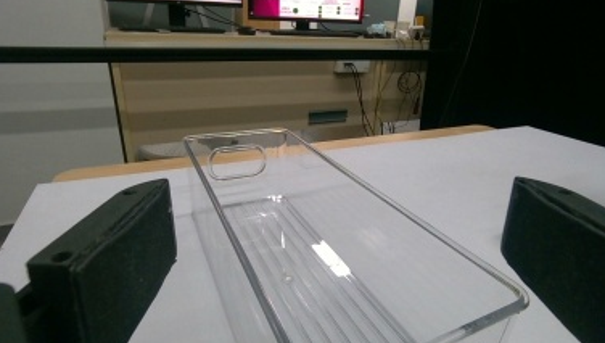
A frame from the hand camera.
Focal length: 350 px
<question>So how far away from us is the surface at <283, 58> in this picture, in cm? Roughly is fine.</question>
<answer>116 cm</answer>
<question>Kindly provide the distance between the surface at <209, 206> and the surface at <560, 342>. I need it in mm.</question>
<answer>223 mm</answer>
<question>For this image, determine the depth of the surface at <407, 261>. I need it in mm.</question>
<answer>197 mm</answer>
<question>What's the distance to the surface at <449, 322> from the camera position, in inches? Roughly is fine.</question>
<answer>7 in</answer>
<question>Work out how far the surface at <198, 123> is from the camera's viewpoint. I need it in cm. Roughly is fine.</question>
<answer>145 cm</answer>
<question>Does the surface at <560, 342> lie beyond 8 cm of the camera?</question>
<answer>yes</answer>
